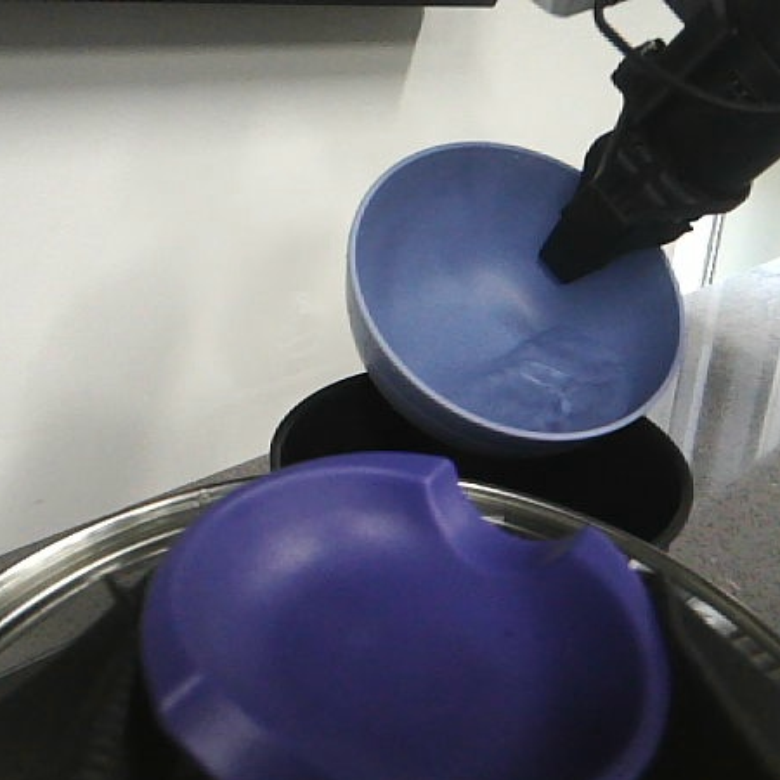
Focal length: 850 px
Operator: How wide is the blue bowl at (x=508, y=363), so I know how far to open the claw?
a) 20.8 centimetres
b) 14.6 centimetres
c) 29.5 centimetres
Robot: b)
Operator: What's the range from the camera to the blue bowl at (x=508, y=363)?
a) 39.9 centimetres
b) 19.4 centimetres
c) 9.4 centimetres
Robot: a)
